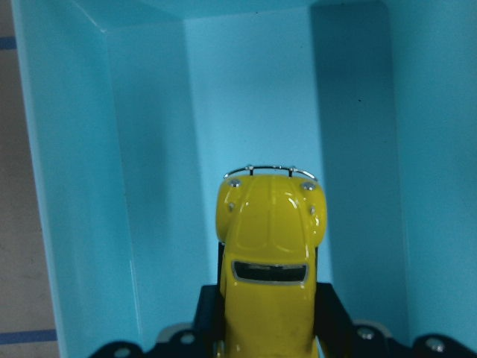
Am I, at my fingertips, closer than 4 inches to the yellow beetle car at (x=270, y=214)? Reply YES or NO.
YES
